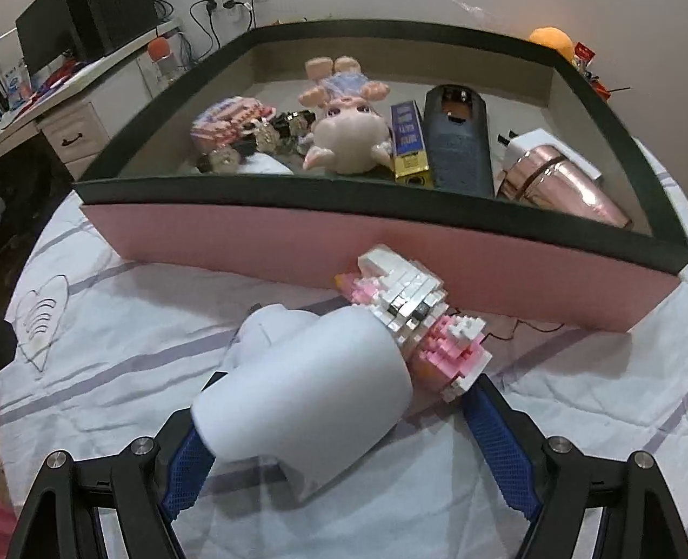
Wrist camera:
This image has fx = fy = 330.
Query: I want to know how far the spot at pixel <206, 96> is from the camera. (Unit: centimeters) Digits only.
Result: 21.3
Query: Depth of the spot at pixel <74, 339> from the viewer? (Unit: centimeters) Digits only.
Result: 13.6
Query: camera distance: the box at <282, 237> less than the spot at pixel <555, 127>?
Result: yes
